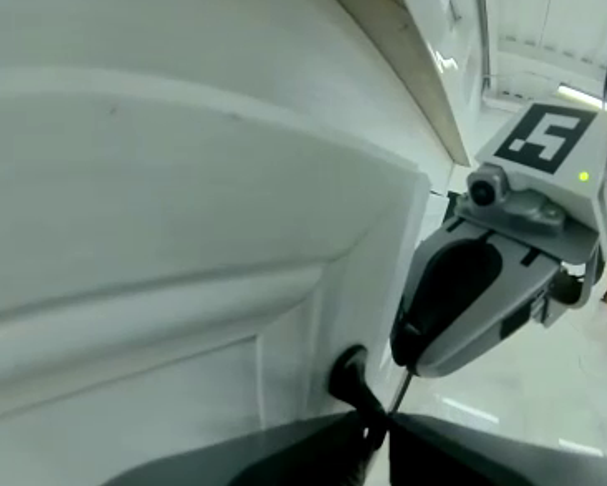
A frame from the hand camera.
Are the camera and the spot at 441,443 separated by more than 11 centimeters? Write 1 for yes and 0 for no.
0

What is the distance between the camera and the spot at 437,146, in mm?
403 millimeters

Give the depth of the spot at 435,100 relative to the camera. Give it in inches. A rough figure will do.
10 inches

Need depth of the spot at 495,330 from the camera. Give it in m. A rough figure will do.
0.10 meters

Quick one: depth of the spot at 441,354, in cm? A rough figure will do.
11 centimeters

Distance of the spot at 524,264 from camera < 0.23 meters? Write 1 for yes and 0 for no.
1

